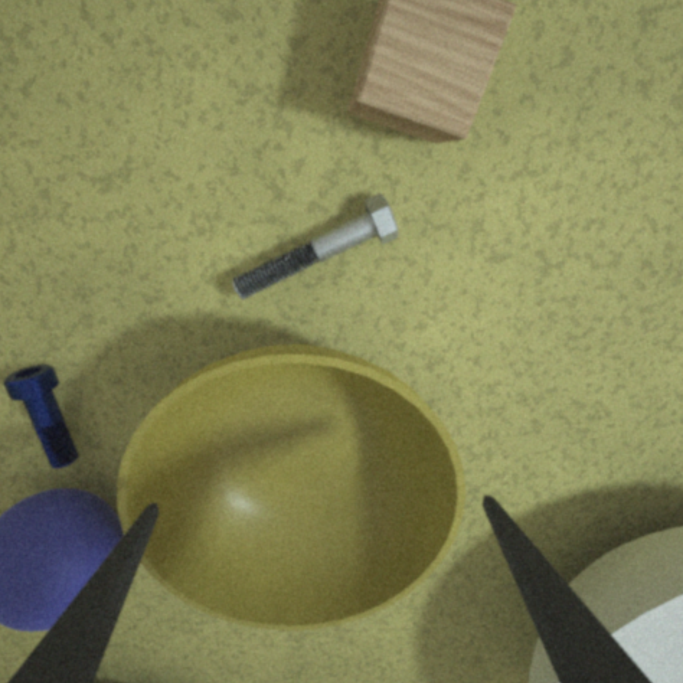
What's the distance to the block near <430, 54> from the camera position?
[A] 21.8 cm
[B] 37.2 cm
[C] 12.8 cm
C
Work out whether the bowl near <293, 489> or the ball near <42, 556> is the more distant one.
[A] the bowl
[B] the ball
A
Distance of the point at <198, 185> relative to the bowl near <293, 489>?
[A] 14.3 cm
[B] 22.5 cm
A
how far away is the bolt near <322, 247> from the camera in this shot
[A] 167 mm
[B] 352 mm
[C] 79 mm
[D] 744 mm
A
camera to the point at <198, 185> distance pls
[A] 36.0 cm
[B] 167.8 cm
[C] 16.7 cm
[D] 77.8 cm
C
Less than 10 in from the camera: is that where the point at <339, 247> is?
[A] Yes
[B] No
A
